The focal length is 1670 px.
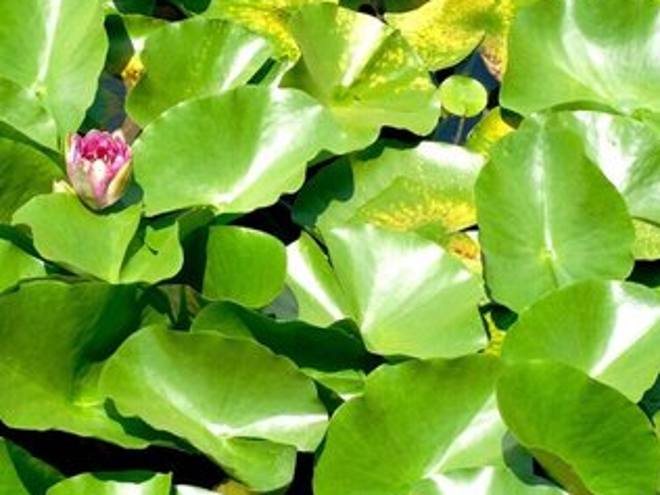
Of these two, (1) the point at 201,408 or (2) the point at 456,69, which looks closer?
(1) the point at 201,408

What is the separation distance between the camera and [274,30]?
2448 millimetres

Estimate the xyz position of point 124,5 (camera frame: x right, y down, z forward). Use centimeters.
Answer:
(-30, -35, 242)

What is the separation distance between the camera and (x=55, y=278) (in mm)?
1910

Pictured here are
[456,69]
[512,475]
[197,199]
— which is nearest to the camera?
[512,475]

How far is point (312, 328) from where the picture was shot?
1.90 meters

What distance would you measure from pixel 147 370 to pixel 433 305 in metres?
0.37

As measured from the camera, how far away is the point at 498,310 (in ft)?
6.82

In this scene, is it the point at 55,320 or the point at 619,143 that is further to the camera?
the point at 619,143

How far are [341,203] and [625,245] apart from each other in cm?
37

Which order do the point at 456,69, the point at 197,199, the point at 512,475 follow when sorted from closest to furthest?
the point at 512,475, the point at 197,199, the point at 456,69

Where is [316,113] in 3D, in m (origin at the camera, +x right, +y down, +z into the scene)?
(-0.02, -0.17, 2.10)

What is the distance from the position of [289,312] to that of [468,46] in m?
0.61

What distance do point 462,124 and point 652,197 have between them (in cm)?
34

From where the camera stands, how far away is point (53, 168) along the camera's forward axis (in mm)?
1999

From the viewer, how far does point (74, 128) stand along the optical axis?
2.14 meters

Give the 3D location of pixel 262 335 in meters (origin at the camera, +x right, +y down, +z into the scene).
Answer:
(-0.08, 0.10, 1.91)

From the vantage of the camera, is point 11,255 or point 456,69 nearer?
point 11,255

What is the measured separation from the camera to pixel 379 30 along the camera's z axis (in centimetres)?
230

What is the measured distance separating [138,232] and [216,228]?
9 centimetres

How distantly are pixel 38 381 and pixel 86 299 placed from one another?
10cm

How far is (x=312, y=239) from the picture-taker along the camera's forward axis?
2.10 m

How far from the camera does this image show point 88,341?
184 centimetres
